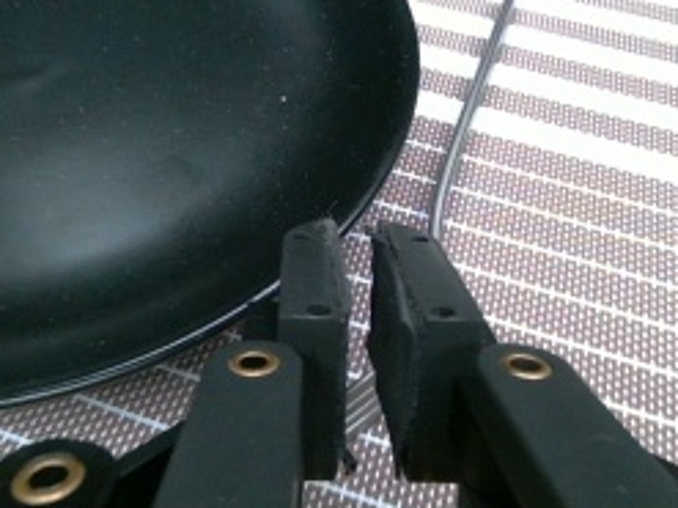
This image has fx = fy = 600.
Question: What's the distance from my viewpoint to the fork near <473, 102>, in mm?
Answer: 189 millimetres

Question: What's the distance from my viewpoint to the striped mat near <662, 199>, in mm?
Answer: 177 millimetres

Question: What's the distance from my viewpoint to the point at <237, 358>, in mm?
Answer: 75 millimetres

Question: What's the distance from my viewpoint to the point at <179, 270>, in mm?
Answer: 136 millimetres

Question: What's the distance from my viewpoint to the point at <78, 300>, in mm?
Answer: 130 millimetres

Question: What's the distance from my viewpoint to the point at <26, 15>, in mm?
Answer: 185 millimetres

